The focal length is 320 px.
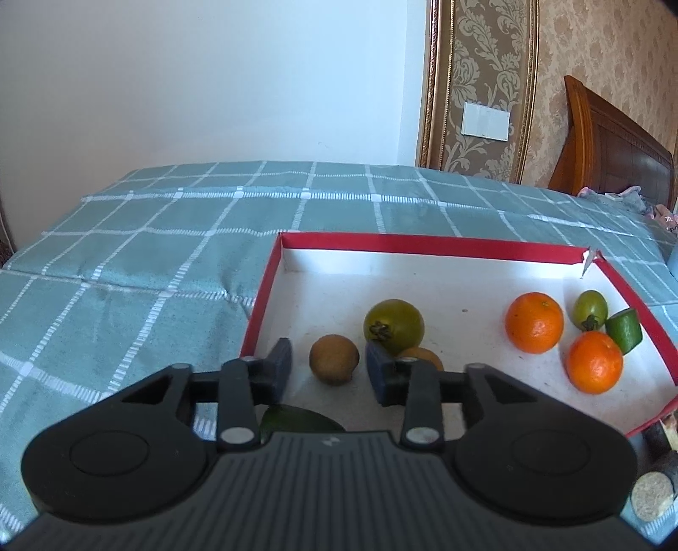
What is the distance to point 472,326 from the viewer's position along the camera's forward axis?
0.663ft

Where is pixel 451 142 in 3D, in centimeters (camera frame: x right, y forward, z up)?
(31.3, 72.5, 32.3)

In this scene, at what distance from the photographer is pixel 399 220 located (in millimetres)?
350

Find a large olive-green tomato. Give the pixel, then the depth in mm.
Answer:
[394, 325], 161 mm

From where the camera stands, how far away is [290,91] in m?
0.655

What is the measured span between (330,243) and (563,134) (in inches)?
45.43

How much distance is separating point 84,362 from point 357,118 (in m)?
0.754

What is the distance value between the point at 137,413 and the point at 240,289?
0.173 meters

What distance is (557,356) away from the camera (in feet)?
0.576

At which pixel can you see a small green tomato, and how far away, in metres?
[590,309], 0.182 metres

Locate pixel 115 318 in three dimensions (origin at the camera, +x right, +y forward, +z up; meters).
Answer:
(-0.159, 0.192, -0.038)

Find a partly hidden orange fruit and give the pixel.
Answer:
[424, 356]

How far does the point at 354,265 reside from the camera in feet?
0.810

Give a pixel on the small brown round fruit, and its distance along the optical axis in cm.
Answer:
(334, 359), 15.1 cm

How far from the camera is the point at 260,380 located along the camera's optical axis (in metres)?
0.095

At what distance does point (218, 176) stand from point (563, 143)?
3.826 ft

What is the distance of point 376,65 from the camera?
657mm

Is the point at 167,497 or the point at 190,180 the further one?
the point at 190,180

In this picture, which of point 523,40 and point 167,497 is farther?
point 523,40

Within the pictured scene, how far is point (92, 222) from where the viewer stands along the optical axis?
1.078ft

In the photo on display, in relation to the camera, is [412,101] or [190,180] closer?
[190,180]
